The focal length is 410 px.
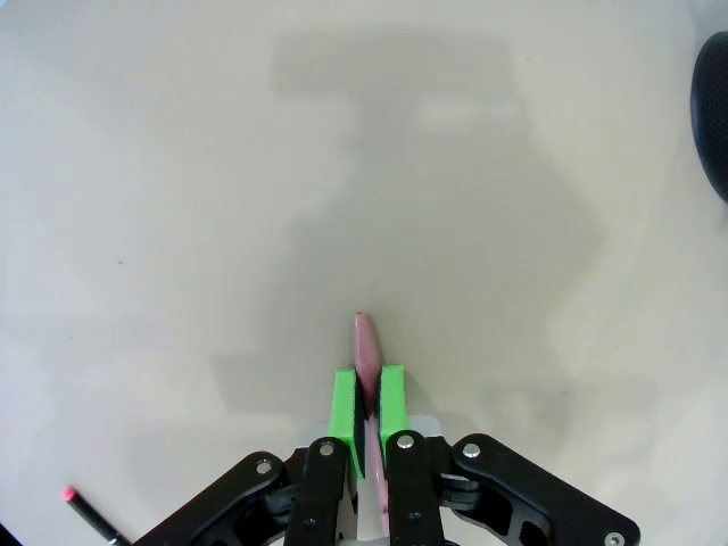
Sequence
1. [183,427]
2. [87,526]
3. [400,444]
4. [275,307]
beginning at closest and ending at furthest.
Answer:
[400,444] → [275,307] → [183,427] → [87,526]

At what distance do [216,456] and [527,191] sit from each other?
0.180m

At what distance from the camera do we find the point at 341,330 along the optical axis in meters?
0.153

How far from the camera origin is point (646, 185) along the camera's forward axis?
0.127 meters

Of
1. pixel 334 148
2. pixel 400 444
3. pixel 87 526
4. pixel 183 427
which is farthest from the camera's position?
pixel 87 526

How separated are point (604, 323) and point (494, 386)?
52mm

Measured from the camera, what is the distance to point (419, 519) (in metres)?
0.083

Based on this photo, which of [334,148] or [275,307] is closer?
[334,148]

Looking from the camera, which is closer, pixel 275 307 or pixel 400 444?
pixel 400 444

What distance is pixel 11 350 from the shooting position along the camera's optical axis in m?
0.174

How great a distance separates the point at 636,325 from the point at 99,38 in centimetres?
25.0

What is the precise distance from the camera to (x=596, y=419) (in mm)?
161

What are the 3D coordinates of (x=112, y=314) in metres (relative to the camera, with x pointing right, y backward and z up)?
(-0.113, -0.159, -0.015)

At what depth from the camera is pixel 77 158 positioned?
0.137 m

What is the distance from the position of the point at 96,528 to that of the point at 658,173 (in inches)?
14.85

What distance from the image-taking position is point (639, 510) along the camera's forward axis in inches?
7.21

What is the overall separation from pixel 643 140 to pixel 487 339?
3.83 inches

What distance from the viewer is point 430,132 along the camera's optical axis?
0.421 ft

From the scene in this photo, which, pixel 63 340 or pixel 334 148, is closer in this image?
pixel 334 148

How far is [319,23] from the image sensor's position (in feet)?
0.387

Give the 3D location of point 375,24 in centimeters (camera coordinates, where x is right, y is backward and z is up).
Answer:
(0.3, -11.7, 8.4)

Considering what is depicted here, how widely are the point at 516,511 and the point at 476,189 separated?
100mm

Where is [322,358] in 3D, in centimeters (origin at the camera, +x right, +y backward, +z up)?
(-1.7, -15.8, -3.1)
